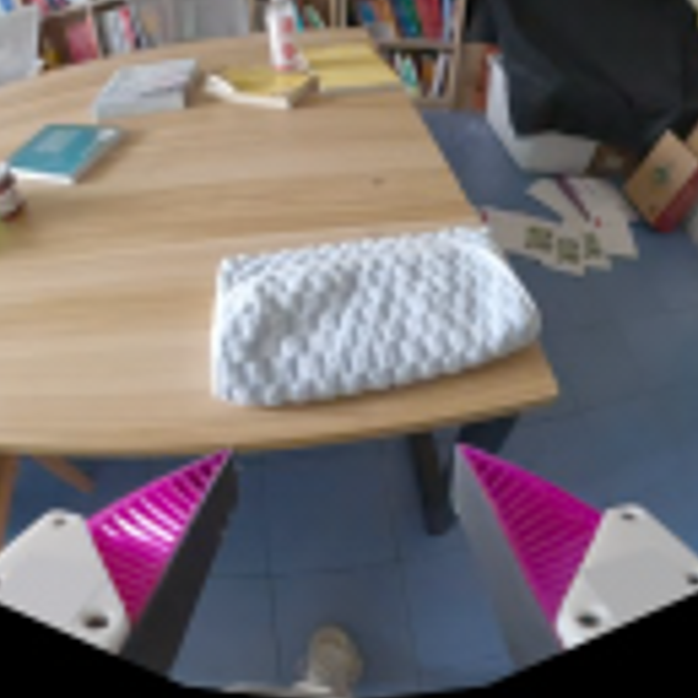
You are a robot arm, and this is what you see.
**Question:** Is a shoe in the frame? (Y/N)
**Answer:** Y

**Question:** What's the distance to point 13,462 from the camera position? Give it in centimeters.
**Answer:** 73.2 cm

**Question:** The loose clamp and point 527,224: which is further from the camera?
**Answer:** No loose clamp visible

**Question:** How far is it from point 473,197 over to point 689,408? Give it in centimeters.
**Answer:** 118.5 cm

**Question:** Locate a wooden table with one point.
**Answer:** 56,294

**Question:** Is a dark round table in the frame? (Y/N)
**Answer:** N

